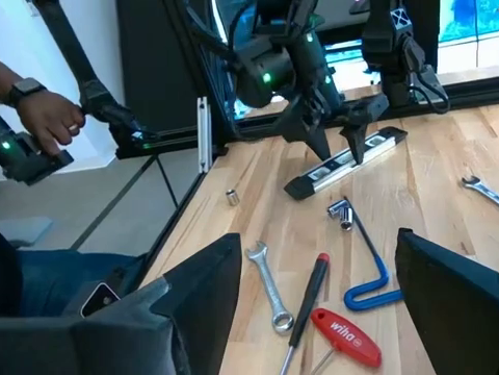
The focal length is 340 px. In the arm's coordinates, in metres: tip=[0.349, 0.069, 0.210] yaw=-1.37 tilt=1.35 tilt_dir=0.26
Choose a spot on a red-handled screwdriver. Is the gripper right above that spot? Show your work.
Red-handled screwdriver: at (349, 340)
Where the gripper would land: below the picture
Gap right in the picture ≈ -0.004 m
Gap up in the picture ≈ 0.094 m
Picture right, in the arm's axes = (cos(yaw), sin(yaw)) = (cos(-1.37), sin(-1.37)) = (0.199, -0.980)
Picture up, in the arm's axes = (-sin(yaw), cos(yaw)) = (0.980, 0.199)
Move = gap right · picture right + gap up · picture up = -0.004 · (0.199, -0.980) + 0.094 · (0.980, 0.199) = (0.091, 0.023) m
Target = tip + move = (0.349, 0.069) + (0.091, 0.023) = (0.440, 0.092) m
Length of the move = √(0.091² + 0.023²) = 0.094 m
Lined up (within 0.02 m)? 0.094 ≥ 0.02, so no
